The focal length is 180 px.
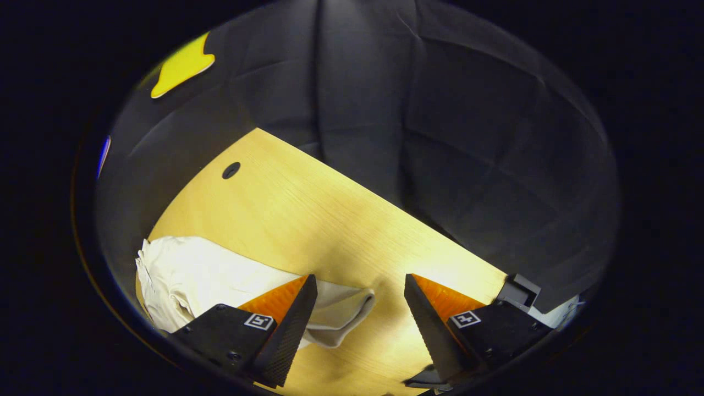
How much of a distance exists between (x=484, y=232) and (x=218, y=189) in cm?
81.3

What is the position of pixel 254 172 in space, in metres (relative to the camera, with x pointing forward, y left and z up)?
(0.326, 0.210, 0.073)

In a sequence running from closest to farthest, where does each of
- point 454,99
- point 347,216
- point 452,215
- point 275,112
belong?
point 347,216 < point 454,99 < point 275,112 < point 452,215

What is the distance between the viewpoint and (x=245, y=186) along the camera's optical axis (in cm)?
30.6

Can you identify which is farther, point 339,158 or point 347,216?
point 339,158

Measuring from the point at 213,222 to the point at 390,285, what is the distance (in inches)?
13.21

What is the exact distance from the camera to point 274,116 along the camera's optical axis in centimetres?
43.9

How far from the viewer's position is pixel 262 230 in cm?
24.6

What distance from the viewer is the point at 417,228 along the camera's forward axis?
225mm

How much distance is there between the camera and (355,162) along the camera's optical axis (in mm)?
598

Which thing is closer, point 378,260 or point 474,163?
point 378,260

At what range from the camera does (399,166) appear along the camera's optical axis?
0.568m

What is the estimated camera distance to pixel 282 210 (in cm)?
26.5

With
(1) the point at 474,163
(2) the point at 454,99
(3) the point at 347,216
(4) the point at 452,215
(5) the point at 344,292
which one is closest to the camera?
(5) the point at 344,292

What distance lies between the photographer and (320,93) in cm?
40.0

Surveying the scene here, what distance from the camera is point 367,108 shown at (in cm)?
41.8

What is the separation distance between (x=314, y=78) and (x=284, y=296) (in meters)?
0.547

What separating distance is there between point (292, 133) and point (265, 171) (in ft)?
0.894

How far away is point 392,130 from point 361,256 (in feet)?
1.353

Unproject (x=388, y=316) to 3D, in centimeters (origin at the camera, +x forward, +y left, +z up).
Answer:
(16.5, -4.2, -15.3)

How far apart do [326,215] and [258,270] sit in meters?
0.139

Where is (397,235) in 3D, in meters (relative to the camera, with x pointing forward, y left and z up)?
(0.223, -0.059, -0.049)

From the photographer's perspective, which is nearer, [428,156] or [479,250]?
[428,156]
